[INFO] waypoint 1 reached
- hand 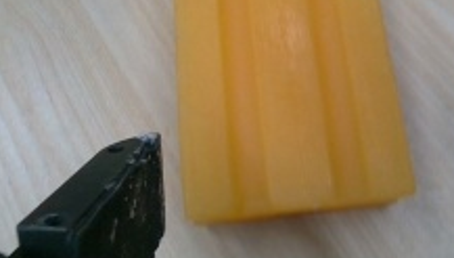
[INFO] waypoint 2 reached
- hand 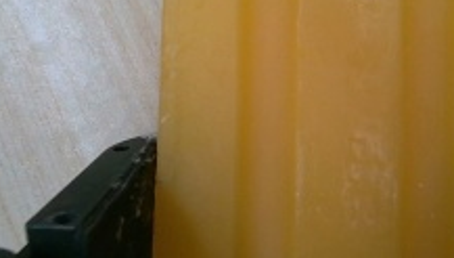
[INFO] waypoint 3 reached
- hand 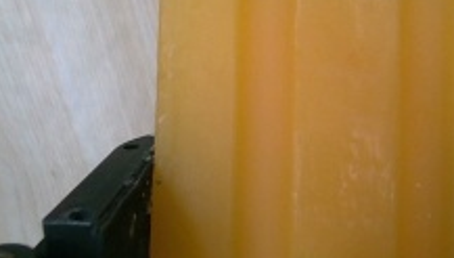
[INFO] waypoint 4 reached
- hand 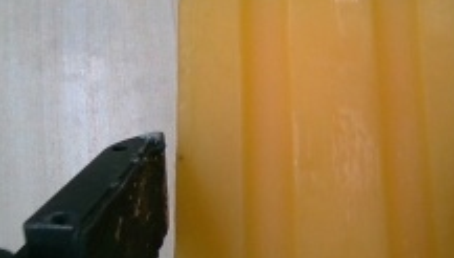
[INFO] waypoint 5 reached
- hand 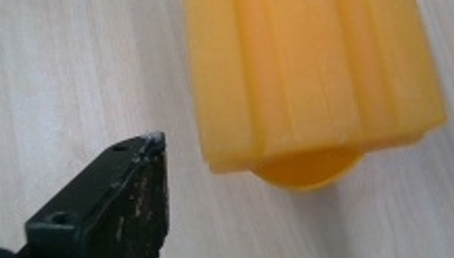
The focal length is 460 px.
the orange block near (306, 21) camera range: 13.3cm.
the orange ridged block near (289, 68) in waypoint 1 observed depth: 14.6cm.
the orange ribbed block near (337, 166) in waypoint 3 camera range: 7.7cm.
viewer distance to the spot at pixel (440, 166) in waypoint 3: 7.7cm.
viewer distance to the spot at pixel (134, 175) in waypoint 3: 8.1cm.
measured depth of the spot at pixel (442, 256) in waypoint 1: 15.5cm.
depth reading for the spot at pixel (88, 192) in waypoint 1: 7.5cm.
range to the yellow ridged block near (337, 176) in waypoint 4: 9.7cm.
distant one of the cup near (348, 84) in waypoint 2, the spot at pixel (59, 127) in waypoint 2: The spot at pixel (59, 127) in waypoint 2.
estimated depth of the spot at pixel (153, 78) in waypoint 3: 17.0cm.
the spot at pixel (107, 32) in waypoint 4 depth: 20.1cm.
